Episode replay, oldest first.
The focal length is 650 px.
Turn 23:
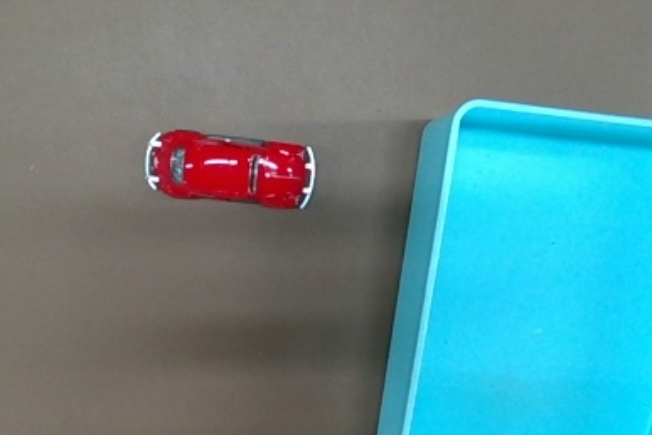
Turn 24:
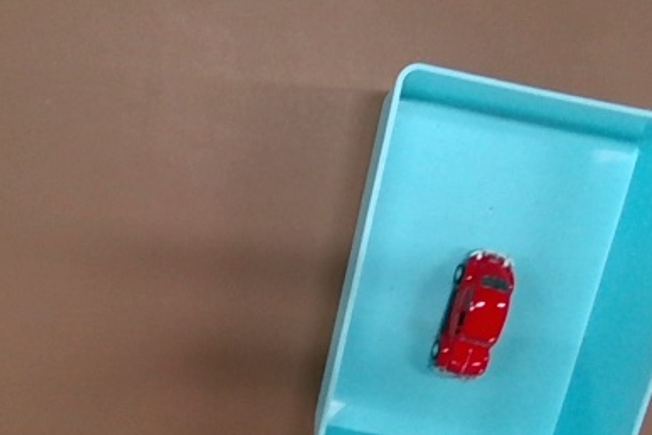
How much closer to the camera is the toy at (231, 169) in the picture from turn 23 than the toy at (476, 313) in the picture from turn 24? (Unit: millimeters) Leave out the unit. 99
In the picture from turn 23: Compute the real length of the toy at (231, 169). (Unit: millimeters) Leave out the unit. 118
